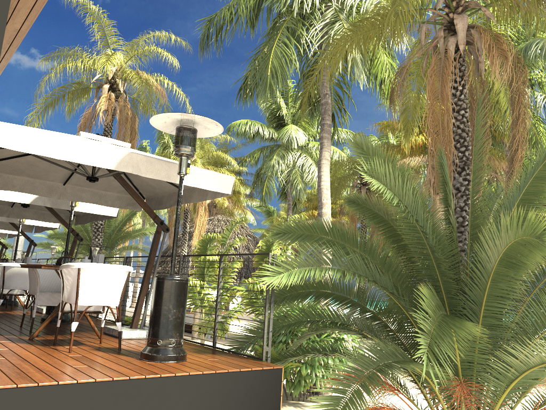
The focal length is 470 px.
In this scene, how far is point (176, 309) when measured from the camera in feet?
13.4

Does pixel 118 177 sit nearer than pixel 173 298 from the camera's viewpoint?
No

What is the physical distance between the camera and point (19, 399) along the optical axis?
9.33 feet

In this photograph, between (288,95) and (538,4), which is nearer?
(538,4)

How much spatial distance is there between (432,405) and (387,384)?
58 centimetres

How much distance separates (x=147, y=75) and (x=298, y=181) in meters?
15.1

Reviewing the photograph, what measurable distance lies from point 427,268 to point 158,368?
328 centimetres

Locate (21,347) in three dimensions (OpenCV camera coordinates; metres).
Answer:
(-2.26, 1.36, 4.24)

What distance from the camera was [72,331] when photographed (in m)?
4.19

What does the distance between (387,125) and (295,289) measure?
14409 mm

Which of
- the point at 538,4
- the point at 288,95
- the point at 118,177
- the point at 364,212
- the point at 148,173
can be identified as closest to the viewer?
the point at 148,173

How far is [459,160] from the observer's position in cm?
782

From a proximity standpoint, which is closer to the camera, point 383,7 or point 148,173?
point 148,173

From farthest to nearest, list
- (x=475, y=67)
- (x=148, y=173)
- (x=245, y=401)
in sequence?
(x=475, y=67)
(x=148, y=173)
(x=245, y=401)

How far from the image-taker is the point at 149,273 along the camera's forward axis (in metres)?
5.82

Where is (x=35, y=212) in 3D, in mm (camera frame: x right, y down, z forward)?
(-4669, 320, 9312)

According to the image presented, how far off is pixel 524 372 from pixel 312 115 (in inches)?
514

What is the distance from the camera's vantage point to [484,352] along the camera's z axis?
4881 millimetres

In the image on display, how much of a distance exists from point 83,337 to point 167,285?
184 centimetres

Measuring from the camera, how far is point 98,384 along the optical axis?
314 cm

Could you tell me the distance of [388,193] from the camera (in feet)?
14.8

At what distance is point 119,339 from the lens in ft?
14.5

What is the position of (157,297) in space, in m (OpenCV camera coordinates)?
(-1.00, 0.87, 4.08)
